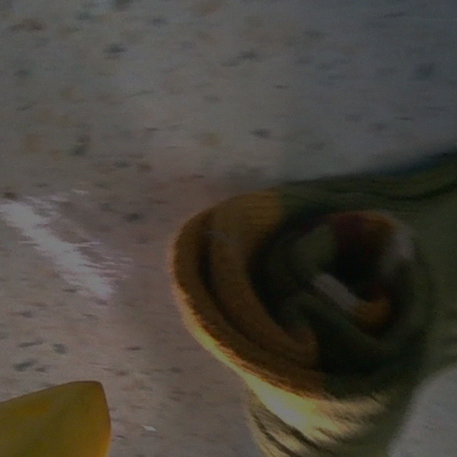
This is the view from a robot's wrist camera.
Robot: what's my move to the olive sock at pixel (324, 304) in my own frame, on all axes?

0.006 m right / 0.011 m up / 0.017 m forward.

